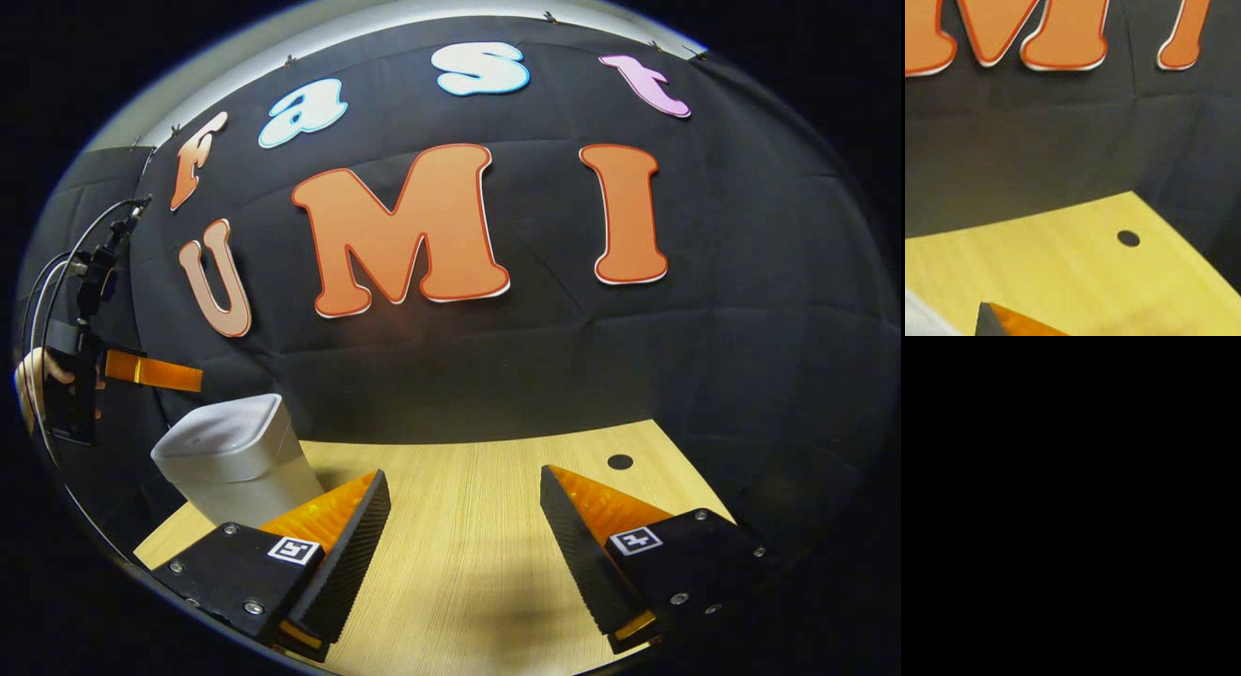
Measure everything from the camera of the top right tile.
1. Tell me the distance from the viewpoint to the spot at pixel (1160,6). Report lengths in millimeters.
532 millimeters
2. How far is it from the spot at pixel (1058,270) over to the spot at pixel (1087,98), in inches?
12.1 inches
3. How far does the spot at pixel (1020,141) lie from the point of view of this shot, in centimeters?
52.3 centimeters
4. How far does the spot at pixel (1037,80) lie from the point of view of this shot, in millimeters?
463 millimeters
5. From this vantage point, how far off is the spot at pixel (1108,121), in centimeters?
61.8 centimeters
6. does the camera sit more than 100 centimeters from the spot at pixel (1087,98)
nope
